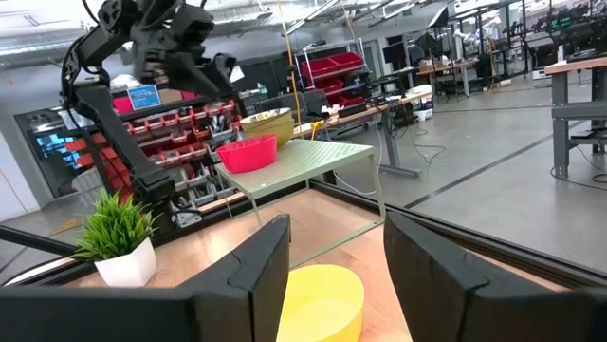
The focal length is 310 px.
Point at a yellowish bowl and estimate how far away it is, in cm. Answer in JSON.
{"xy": [267, 123], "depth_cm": 66.3}
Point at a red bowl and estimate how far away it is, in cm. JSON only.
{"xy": [248, 151], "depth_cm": 54.7}
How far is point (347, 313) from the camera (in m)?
0.343
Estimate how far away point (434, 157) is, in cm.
305.1
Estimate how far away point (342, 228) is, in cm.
55.1
